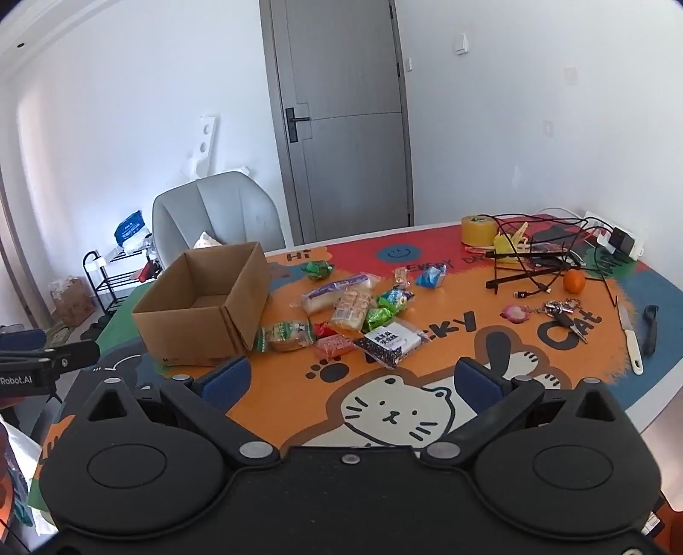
- Give me the depth of the point at [147, 123].
- 156.0 centimeters
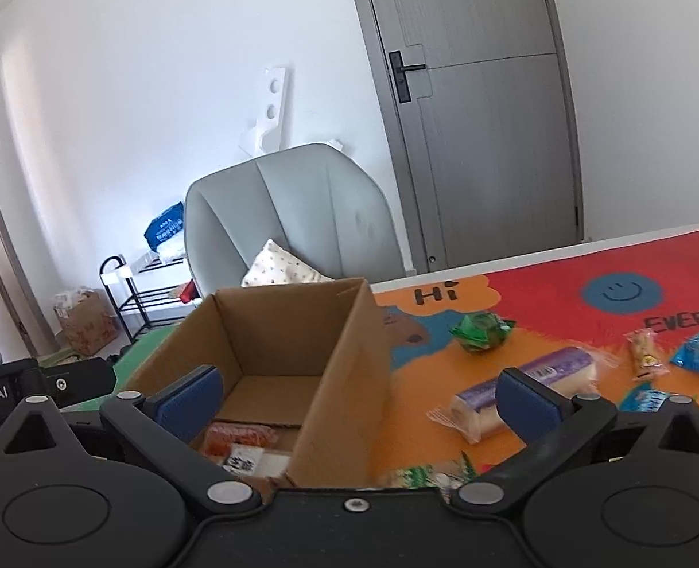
- Give me the depth of the point at [29, 16].
- 157.1 centimeters
